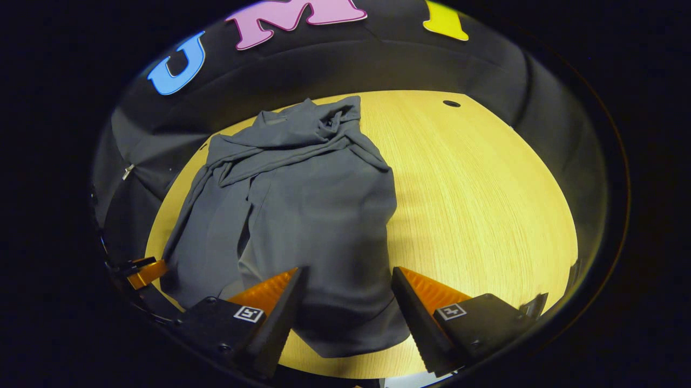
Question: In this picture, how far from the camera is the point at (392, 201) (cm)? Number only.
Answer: 20.7

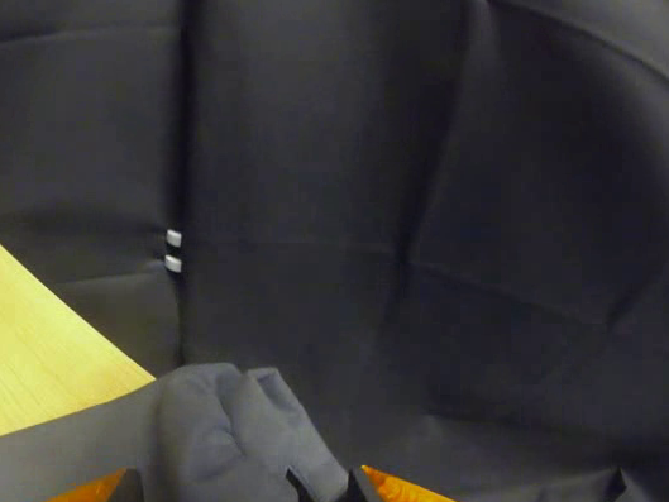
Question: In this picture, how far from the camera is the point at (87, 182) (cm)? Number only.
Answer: 38.5

